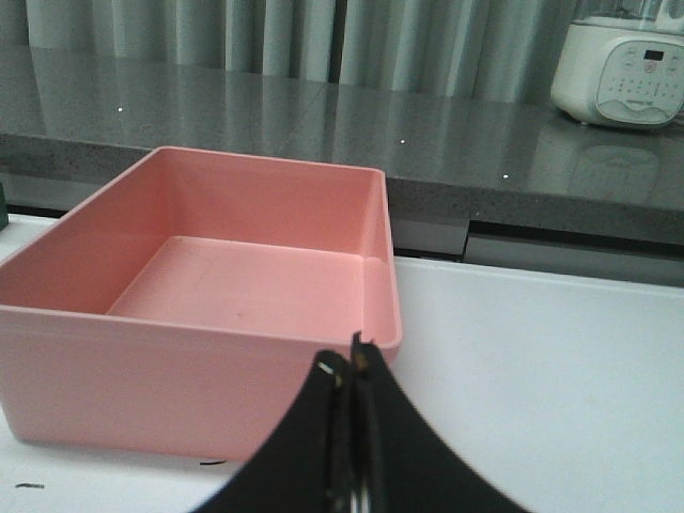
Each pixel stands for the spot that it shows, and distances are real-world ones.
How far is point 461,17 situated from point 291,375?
1.00 m

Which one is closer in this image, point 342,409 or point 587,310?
point 342,409

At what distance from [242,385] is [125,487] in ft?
0.30

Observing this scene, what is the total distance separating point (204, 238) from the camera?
0.59m

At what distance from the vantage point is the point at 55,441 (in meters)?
0.32

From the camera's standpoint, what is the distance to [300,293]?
1.664ft

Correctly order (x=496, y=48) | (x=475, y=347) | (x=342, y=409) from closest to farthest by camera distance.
(x=342, y=409), (x=475, y=347), (x=496, y=48)

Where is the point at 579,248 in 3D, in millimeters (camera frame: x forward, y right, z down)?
(598, 272, 5)

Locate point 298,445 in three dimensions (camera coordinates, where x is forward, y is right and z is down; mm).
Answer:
(76, -6, 29)

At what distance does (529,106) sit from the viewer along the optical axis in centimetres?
112.1

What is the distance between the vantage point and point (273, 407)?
298mm

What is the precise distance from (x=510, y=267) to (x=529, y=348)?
16.6 cm

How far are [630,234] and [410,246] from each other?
0.24m

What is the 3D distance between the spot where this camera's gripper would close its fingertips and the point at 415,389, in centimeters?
30.2

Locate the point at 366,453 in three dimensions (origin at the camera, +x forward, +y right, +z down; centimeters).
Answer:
(7.8, 0.4, 3.1)

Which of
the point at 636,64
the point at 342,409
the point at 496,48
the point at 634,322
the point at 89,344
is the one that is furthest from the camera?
the point at 496,48

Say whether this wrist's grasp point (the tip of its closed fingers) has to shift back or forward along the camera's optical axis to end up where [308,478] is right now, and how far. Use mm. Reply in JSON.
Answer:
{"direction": "back", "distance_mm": 49}

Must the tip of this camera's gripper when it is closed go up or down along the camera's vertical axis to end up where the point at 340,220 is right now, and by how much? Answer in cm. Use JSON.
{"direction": "up", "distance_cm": 5.8}

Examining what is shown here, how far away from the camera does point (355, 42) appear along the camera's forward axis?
3.645 feet

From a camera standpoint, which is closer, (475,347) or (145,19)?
(475,347)

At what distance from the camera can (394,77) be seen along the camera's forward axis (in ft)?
3.73

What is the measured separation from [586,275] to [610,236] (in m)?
0.05

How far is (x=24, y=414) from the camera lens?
0.31m

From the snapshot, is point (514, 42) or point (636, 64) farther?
point (514, 42)

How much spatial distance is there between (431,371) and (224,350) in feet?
0.66

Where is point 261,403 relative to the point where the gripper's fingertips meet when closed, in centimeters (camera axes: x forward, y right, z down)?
(18.1, -4.7, 5.8)

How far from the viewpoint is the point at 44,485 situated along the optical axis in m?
0.30
